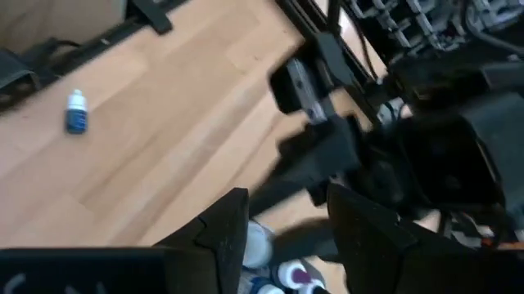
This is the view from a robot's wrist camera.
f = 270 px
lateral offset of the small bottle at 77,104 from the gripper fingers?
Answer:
8.1 inches to the left
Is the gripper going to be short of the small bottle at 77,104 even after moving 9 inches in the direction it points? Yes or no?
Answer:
no
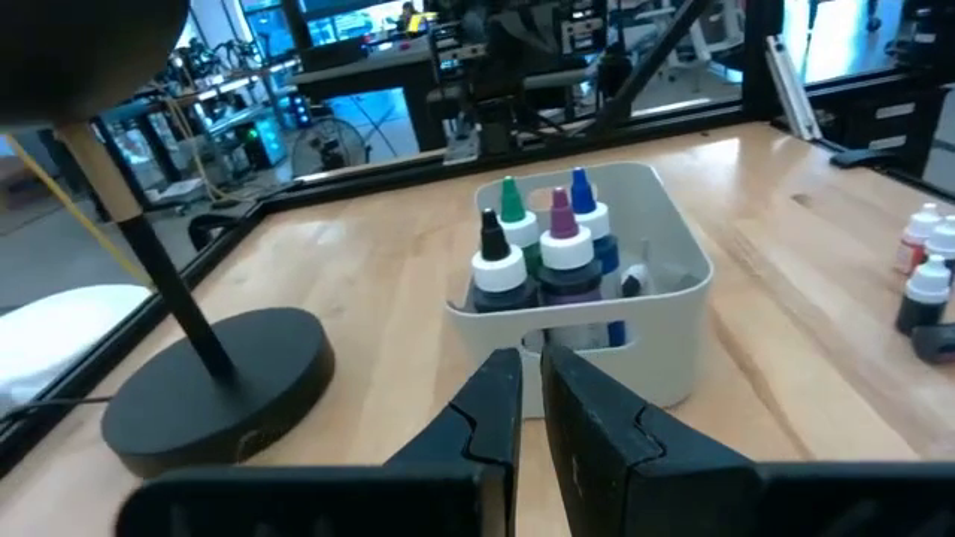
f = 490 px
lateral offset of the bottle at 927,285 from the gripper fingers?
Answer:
9.2 inches to the right
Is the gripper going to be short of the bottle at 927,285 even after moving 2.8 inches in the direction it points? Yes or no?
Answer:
yes
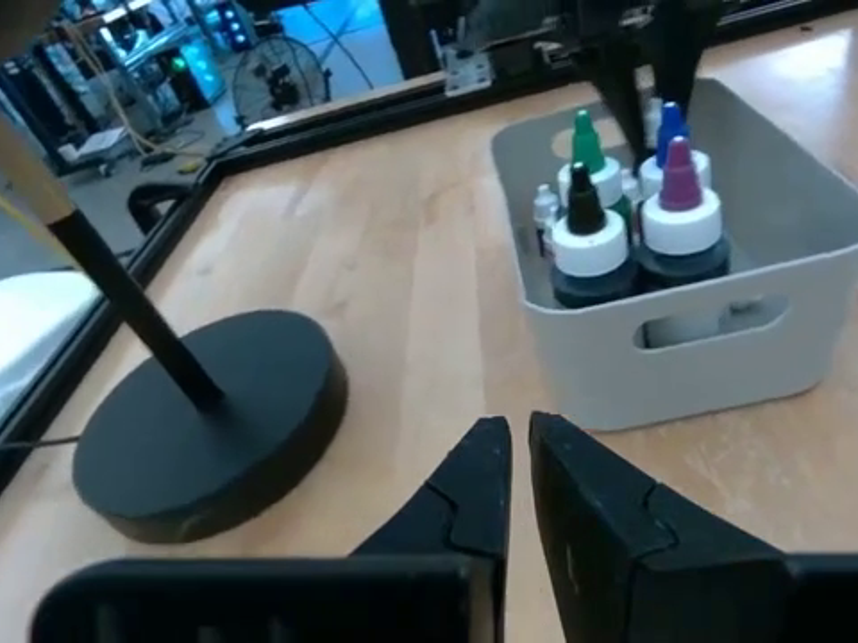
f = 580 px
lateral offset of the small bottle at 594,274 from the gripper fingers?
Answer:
1.6 inches to the right
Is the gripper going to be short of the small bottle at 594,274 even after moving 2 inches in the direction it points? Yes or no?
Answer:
yes
